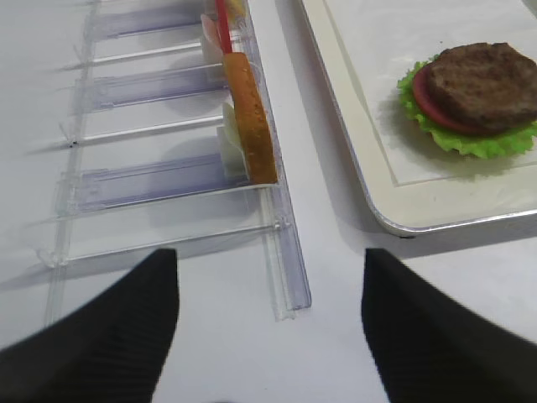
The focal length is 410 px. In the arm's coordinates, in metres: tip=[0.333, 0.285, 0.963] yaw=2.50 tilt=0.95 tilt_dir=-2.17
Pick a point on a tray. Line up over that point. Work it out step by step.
Tray: at (411, 207)
Going straight down, the gripper lands at: (282, 369)
Offset right in the picture ≈ 0.099 m
Offset up in the picture ≈ 0.109 m
Picture right, in the arm's axes = (cos(yaw), sin(yaw)) = (cos(2.50), sin(2.50)) = (-0.801, 0.598)
Picture up, in the arm's axes = (-sin(yaw), cos(yaw)) = (-0.598, -0.801)
Move = offset right * picture right + offset up * picture up = 0.099 * (-0.801, 0.598) + 0.109 * (-0.598, -0.801) = (-0.144, -0.028) m
Target = tip + move = (0.333, 0.285) + (-0.144, -0.028) = (0.189, 0.257) m
Length of the move = sqrt((-0.144)^2 + (-0.028)^2) = 0.147 m
Lined up already (within 0.02 m)? 0.147 >= 0.02, so no
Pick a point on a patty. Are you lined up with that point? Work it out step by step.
Patty: at (483, 83)
Going straight down, the gripper lands at: (282, 369)
Offset right in the picture ≈ 0.162 m
Offset up in the picture ≈ 0.197 m
Picture right, in the arm's axes = (cos(yaw), sin(yaw)) = (cos(2.50), sin(2.50)) = (-0.801, 0.598)
Picture up, in the arm's axes = (-sin(yaw), cos(yaw)) = (-0.598, -0.801)
Move = offset right * picture right + offset up * picture up = 0.162 * (-0.801, 0.598) + 0.197 * (-0.598, -0.801) = (-0.248, -0.061) m
Target = tip + move = (0.333, 0.285) + (-0.248, -0.061) = (0.085, 0.224) m
Length of the move = sqrt((-0.248)^2 + (-0.061)^2) = 0.255 m
Lined up (within 0.02 m)? 0.255 >= 0.02, so no
